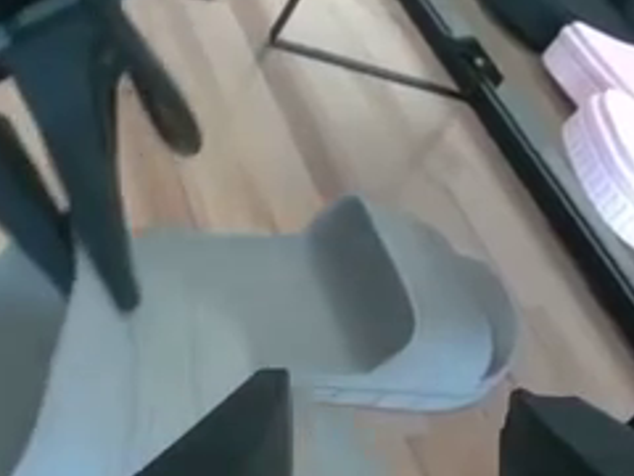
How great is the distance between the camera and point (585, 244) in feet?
2.155

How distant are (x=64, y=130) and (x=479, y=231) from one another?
1.406 feet

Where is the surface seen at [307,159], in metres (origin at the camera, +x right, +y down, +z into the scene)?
(-0.006, -0.051, 0.562)

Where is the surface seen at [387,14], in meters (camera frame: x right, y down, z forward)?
(0.066, -0.212, 0.819)

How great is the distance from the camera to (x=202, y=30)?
0.614 metres

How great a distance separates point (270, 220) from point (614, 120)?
0.711 feet

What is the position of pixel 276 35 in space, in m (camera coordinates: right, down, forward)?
(-0.031, -0.154, 0.659)

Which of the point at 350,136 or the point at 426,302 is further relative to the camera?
the point at 350,136

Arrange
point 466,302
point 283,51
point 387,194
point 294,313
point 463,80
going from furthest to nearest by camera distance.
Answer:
point 463,80, point 283,51, point 387,194, point 466,302, point 294,313

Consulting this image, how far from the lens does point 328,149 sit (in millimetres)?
588

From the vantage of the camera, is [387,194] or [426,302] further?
[387,194]

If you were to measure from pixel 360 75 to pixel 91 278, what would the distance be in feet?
1.612

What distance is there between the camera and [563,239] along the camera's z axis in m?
0.671

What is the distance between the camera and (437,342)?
409 mm

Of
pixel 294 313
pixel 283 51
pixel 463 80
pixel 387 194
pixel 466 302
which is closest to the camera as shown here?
pixel 294 313

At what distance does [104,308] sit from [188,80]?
13.81 inches

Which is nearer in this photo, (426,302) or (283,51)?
(426,302)

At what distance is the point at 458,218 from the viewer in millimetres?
609

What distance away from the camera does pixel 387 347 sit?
1.321ft

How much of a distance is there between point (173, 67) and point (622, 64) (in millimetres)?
281

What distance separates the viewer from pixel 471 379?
42.6cm

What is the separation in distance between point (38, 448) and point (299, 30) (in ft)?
1.779

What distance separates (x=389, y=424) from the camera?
1.395ft
